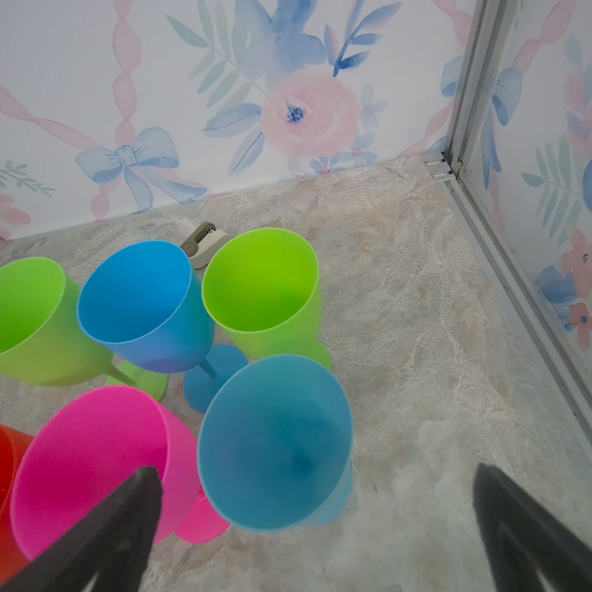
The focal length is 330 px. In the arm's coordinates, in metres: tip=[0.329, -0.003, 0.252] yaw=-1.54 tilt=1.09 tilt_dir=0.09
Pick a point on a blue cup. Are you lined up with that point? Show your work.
Blue cup: pixel (142, 313)
Going straight down, the gripper lands at: (340, 526)
Error right in the image ≈ -0.157 m
Error up in the image ≈ 0.138 m
Image right, in the arm's axes = (cos(yaw), sin(yaw)) = (cos(-1.54), sin(-1.54)) = (0.031, -1.000)
Image up, in the arm's axes = (-sin(yaw), cos(yaw)) = (1.000, 0.031)
Move = error right × image right + error up × image up = -0.157 × (0.031, -1.000) + 0.138 × (1.000, 0.031) = (0.133, 0.161) m
Goal = tip + move = (0.329, -0.003) + (0.133, 0.161) = (0.462, 0.158) m
Distance to move = √(0.133² + 0.161²) = 0.209 m
Lined up (within 0.02 m)? 0.209 ≥ 0.02, so no
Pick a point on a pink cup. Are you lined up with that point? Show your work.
Pink cup: pixel (113, 432)
Going straight down, the gripper lands at: (340, 526)
Error right in the image ≈ -0.145 m
Error up in the image ≈ 0.045 m
Image right, in the arm's axes = (cos(yaw), sin(yaw)) = (cos(-1.54), sin(-1.54)) = (0.031, -1.000)
Image up, in the arm's axes = (-sin(yaw), cos(yaw)) = (1.000, 0.031)
Move = error right × image right + error up × image up = -0.145 × (0.031, -1.000) + 0.045 × (1.000, 0.031) = (0.041, 0.146) m
Goal = tip + move = (0.329, -0.003) + (0.041, 0.146) = (0.370, 0.143) m
Distance to move = √(0.041² + 0.146²) = 0.152 m
Lined up (within 0.02 m)? 0.152 ≥ 0.02, so no
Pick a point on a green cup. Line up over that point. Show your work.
Green cup: pixel (261, 292)
Going straight down, the gripper lands at: (340, 526)
Error right in the image ≈ -0.057 m
Error up in the image ≈ 0.153 m
Image right, in the arm's axes = (cos(yaw), sin(yaw)) = (cos(-1.54), sin(-1.54)) = (0.031, -1.000)
Image up, in the arm's axes = (-sin(yaw), cos(yaw)) = (1.000, 0.031)
Move = error right × image right + error up × image up = -0.057 × (0.031, -1.000) + 0.153 × (1.000, 0.031) = (0.151, 0.062) m
Goal = tip + move = (0.329, -0.003) + (0.151, 0.062) = (0.480, 0.059) m
Distance to move = √(0.151² + 0.062²) = 0.163 m
Lined up already (within 0.02 m)? 0.163 ≥ 0.02, so no
